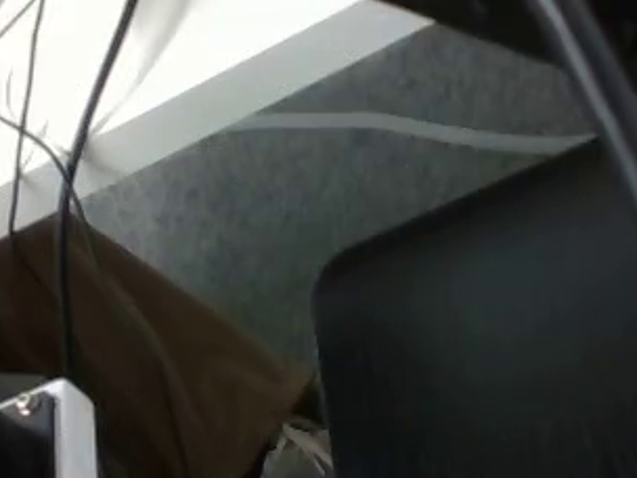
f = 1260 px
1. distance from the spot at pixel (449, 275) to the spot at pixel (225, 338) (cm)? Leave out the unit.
49
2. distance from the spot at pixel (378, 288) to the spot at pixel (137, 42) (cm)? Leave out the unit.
19
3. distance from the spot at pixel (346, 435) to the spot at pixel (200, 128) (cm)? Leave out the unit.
18
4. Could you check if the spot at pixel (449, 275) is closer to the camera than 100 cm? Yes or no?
Yes
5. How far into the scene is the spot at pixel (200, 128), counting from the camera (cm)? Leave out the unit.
68
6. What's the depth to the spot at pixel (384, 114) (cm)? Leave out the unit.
160
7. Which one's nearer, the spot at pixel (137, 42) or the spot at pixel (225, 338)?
spot at pixel (137, 42)
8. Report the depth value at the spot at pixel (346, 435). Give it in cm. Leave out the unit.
61
